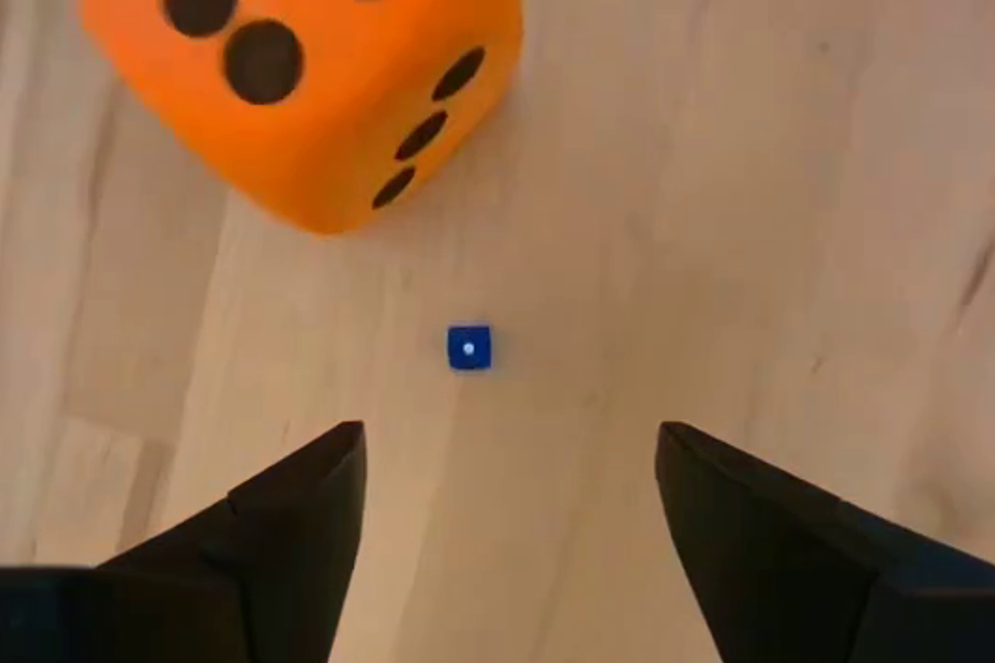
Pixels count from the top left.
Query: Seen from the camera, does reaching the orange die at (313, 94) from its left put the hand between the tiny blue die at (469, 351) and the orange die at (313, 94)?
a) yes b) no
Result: b
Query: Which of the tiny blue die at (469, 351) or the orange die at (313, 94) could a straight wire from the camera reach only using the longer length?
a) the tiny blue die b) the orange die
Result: a
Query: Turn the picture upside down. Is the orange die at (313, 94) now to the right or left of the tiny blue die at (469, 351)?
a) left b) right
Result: b
